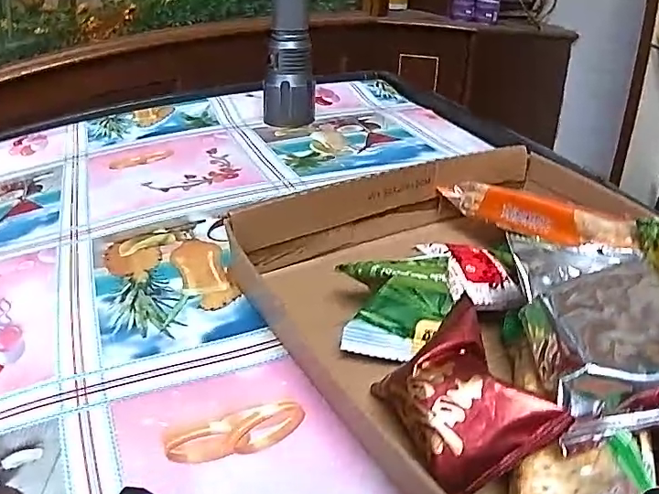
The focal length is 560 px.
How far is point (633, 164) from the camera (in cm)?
126.5
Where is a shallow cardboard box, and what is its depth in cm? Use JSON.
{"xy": [309, 234], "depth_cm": 28.3}
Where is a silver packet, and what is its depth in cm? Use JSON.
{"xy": [630, 326], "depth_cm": 18.4}
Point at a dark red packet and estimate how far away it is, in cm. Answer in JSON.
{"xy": [465, 417], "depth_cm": 16.8}
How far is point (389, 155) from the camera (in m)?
0.427
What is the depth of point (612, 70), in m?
1.421
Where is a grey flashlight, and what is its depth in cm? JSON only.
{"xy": [291, 51], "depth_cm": 43.4}
